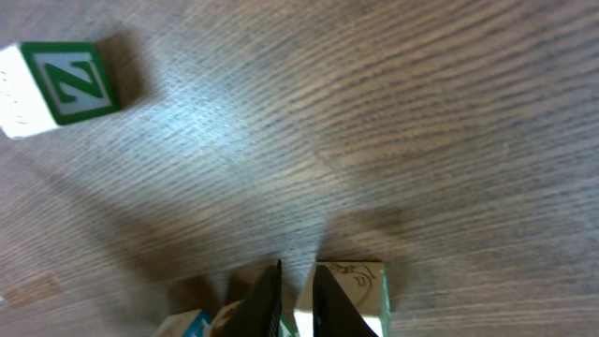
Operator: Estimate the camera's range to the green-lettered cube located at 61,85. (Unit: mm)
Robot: Approximately 112 millimeters.
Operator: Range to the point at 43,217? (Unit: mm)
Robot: I'd say 183 millimeters.
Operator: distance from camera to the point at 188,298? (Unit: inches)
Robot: The point at 188,298 sits about 6.6 inches away.
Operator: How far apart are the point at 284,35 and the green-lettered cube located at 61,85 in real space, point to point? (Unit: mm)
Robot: That's roughly 85 millimeters.
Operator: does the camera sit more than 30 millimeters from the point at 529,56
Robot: yep
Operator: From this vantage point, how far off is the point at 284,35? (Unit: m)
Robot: I'd estimate 0.104 meters.
